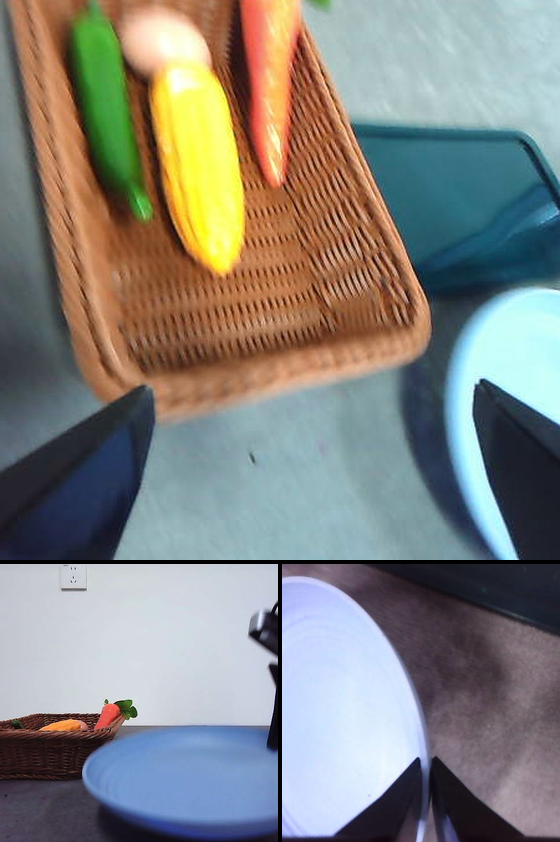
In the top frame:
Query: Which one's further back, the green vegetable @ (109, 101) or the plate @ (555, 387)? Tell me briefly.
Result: The plate sits farther back.
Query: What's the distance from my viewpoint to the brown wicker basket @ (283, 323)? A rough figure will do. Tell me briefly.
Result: I'd say 351 millimeters.
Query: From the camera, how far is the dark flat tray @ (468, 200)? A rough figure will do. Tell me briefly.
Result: Approximately 509 millimeters.
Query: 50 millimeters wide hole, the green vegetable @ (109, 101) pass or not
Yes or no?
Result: yes
